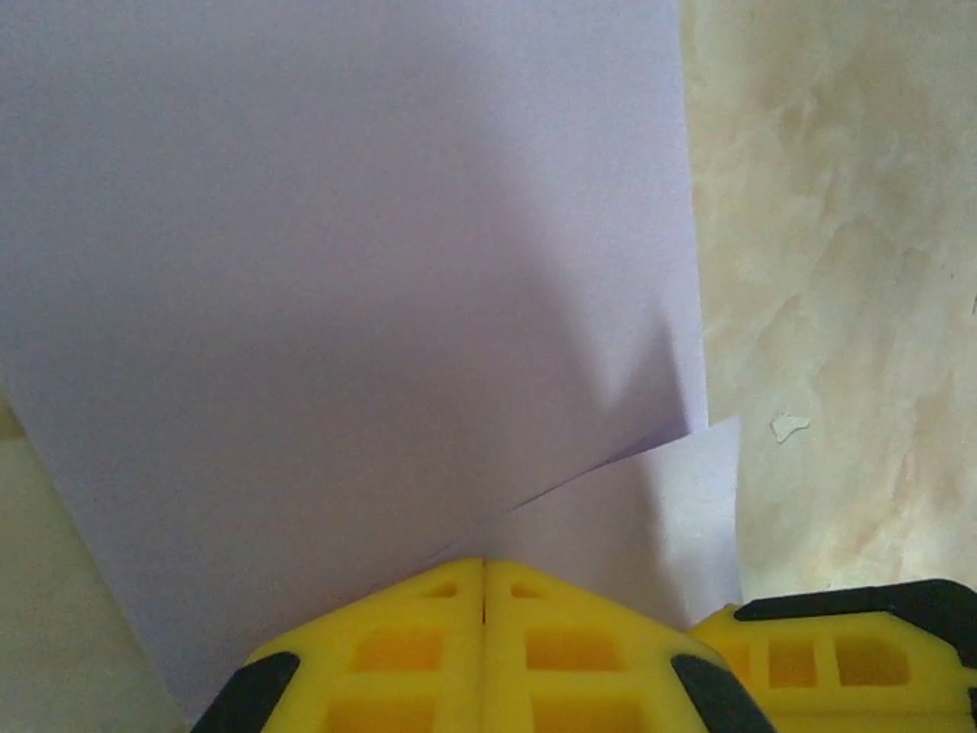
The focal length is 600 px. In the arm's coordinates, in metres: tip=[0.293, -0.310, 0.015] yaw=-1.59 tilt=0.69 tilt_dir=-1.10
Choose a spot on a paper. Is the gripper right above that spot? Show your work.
Paper: pixel (347, 260)
Where the gripper would land: (476, 585)
Error right in the picture ~ -0.021 m
Error up in the picture ~ 0.051 m
Picture right, in the arm's axes = (cos(yaw), sin(yaw)) = (cos(-1.59), sin(-1.59)) = (-0.019, -1.000)
Picture up, in the arm's axes = (-sin(yaw), cos(yaw)) = (1.000, -0.019)
Move = error right * picture right + error up * picture up = -0.021 * (-0.019, -1.000) + 0.051 * (1.000, -0.019) = (0.051, 0.020) m
Target = tip + move = (0.293, -0.310) + (0.051, 0.020) = (0.344, -0.290) m
Length of the move = sqrt(0.051**2 + 0.020**2) = 0.055 m
Lined up (within 0.02 m)? 0.055 >= 0.02, so no
